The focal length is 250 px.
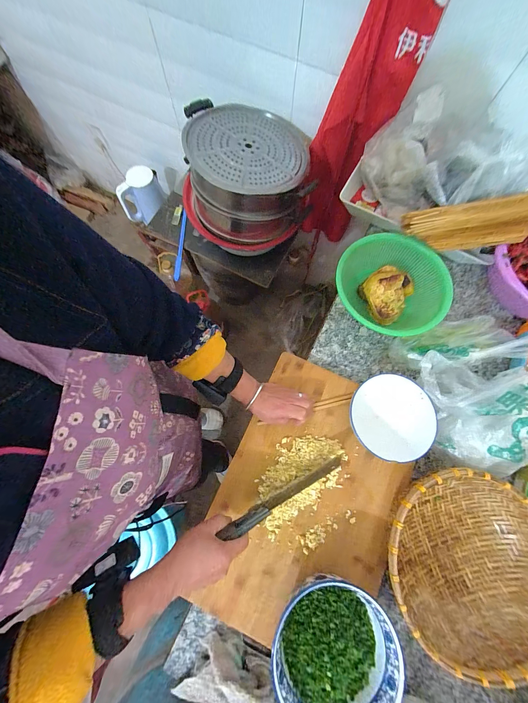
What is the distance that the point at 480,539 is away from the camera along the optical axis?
45.5cm

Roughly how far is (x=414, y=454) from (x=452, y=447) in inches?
3.11

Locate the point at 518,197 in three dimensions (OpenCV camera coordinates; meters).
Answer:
(0.501, -0.304, 0.493)

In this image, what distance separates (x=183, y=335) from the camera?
37.2 cm

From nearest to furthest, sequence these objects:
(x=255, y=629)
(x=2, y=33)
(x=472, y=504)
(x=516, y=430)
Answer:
1. (x=516, y=430)
2. (x=255, y=629)
3. (x=472, y=504)
4. (x=2, y=33)

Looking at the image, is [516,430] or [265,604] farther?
[265,604]

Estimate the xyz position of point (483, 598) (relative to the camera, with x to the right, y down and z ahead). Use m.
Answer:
(0.371, 0.418, 0.423)

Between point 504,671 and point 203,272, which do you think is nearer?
point 504,671

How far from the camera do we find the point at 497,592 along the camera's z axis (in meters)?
0.422

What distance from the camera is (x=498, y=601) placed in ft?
1.364

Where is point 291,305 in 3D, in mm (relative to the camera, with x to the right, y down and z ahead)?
(141, -232, 1275)

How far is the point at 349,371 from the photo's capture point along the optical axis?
1.797 feet

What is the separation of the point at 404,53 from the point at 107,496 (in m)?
0.953

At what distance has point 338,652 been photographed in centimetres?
34.4

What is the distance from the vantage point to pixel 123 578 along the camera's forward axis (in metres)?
0.316

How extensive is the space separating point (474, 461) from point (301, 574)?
0.349 m

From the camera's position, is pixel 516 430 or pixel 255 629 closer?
pixel 516 430

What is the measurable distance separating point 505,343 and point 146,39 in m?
1.172

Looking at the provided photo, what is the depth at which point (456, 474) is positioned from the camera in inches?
16.08

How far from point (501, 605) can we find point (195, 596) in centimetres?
50.5

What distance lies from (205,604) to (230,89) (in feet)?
3.806

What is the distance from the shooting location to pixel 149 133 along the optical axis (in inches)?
37.03

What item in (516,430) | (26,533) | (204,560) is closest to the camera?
(26,533)
